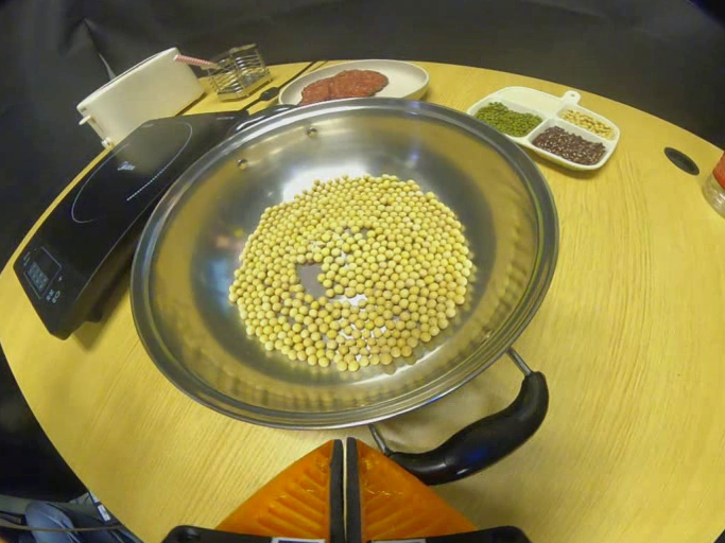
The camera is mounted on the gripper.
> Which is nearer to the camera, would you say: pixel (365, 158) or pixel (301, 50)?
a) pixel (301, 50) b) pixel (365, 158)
b) pixel (365, 158)
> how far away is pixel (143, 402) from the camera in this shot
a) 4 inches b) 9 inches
b) 9 inches
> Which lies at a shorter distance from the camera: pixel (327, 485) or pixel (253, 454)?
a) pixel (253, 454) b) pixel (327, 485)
b) pixel (327, 485)
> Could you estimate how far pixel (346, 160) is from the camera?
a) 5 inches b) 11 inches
b) 11 inches
